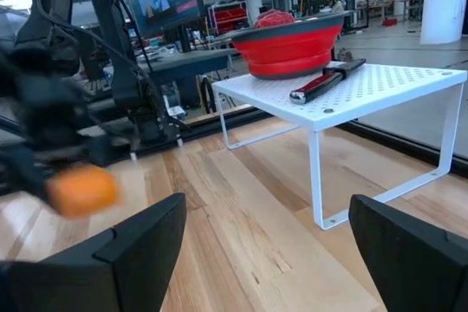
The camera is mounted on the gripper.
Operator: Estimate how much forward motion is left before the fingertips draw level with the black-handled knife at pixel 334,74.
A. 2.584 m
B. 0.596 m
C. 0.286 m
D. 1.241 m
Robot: C.
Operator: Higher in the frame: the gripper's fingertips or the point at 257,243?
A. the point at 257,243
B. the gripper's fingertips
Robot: B.
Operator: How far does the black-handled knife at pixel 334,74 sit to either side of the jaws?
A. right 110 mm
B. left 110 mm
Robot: A.
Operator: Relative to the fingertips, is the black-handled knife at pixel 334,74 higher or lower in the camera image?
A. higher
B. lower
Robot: A.
